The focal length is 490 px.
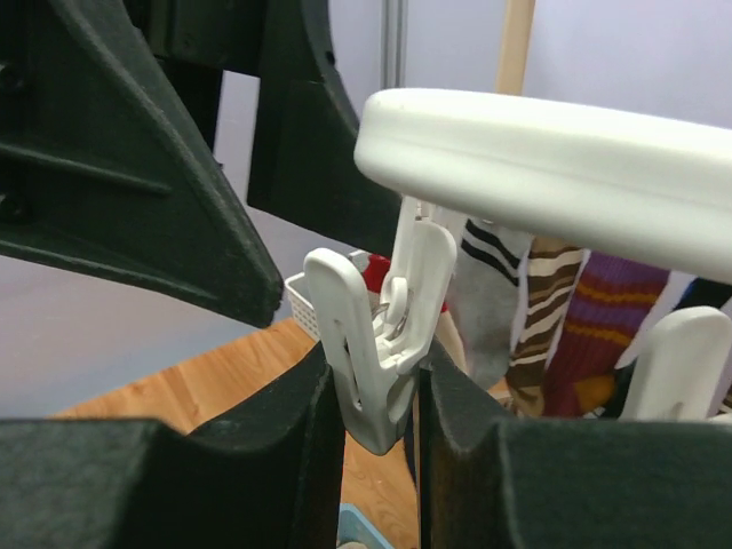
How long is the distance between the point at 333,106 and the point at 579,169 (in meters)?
0.130

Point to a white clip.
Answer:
(381, 309)

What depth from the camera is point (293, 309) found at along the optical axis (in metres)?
0.848

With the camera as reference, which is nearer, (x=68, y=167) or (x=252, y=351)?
(x=68, y=167)

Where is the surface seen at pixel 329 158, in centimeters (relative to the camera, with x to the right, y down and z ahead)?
(-1.3, -4.2, 18.1)

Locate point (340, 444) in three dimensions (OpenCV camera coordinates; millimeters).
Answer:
(-6, 42, 124)

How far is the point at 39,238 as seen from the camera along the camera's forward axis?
124mm

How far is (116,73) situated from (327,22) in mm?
107

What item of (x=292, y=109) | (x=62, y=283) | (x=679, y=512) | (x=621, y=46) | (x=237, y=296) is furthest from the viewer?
(x=62, y=283)

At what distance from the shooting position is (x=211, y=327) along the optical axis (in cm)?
83.8

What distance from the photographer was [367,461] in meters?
0.635

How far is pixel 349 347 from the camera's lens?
3.88 inches

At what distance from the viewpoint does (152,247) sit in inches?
4.63

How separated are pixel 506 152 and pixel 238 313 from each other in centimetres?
7.0

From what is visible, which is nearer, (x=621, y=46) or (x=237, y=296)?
(x=237, y=296)

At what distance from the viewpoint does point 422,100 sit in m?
0.077

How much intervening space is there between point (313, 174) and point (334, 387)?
0.099 m

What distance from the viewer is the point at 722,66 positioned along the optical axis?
0.452 metres
